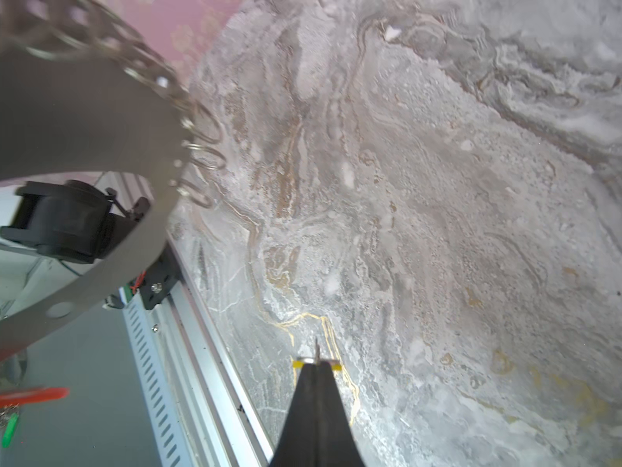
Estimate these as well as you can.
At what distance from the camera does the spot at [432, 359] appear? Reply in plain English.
Maybe 20.2 cm.

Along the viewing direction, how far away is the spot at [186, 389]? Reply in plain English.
Around 30.8 cm.

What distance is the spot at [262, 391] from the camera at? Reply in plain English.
The camera is 26.3 cm from the spot at [262, 391].

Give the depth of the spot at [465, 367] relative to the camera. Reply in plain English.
19.1 cm from the camera.

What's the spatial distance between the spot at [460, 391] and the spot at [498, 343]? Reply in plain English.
4.3 cm or so.

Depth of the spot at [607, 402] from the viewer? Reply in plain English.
15.4 cm or so.

